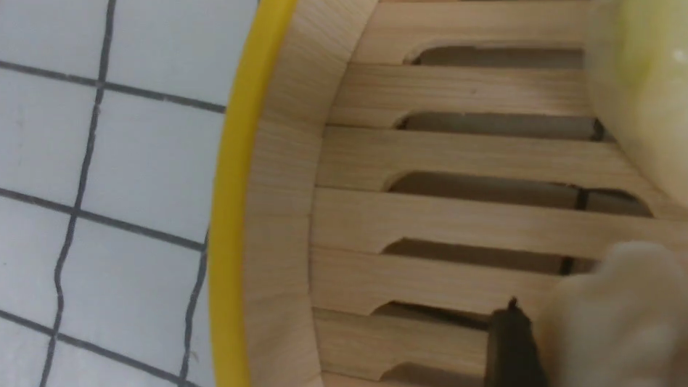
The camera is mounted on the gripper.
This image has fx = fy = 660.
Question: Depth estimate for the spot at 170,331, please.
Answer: It's 0.199 m away.

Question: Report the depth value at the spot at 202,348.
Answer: Roughly 0.195 m.

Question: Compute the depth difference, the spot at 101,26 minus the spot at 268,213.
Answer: Looks like 0.086 m.

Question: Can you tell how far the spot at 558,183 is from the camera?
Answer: Close to 0.128 m.

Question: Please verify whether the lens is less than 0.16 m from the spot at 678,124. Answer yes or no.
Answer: yes

